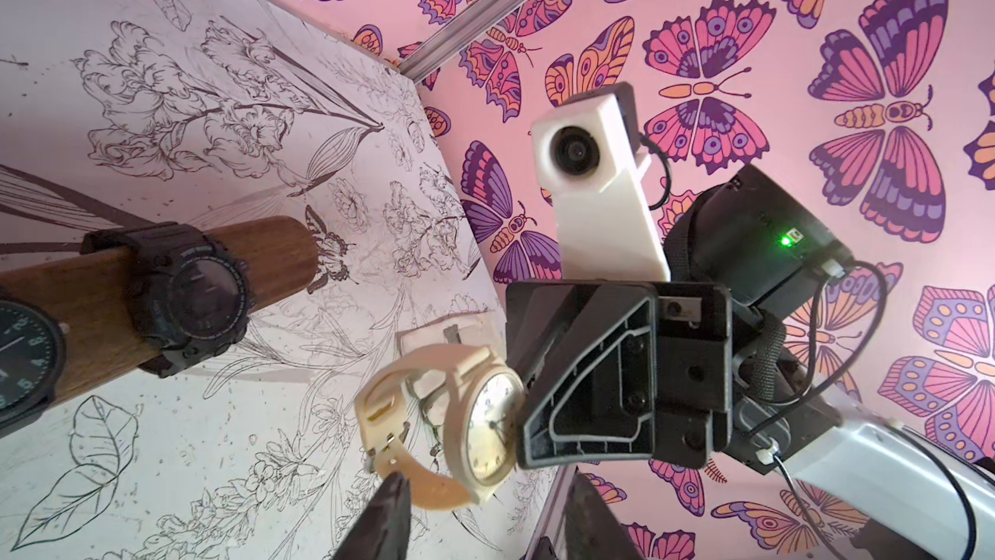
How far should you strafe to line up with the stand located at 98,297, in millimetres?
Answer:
162 millimetres to the left.
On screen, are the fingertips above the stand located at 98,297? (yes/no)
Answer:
No.
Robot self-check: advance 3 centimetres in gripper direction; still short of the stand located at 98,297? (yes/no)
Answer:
Yes.
